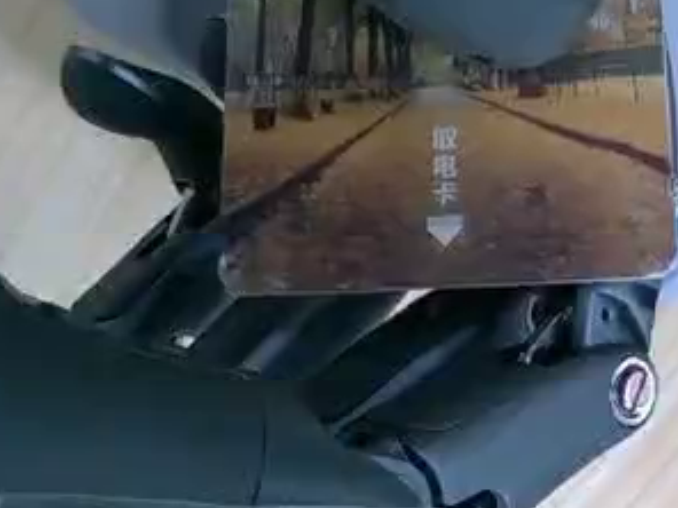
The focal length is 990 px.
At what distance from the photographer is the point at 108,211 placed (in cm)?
20.4

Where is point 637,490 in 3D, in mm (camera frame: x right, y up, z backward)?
(72, -58, -237)

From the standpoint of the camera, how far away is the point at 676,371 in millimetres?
220

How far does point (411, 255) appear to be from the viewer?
122mm

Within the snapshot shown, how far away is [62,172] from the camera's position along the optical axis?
0.200 meters

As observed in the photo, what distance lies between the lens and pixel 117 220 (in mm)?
204

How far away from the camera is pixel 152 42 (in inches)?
6.53

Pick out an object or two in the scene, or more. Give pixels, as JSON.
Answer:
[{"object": "hotel card", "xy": [484, 101]}]

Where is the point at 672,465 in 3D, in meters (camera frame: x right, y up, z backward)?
(0.080, -0.052, -0.233)

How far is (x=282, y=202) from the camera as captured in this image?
12.5cm

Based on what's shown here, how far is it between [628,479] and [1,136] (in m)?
0.155

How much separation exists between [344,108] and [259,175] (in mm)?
13

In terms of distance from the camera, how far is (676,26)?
15.6cm
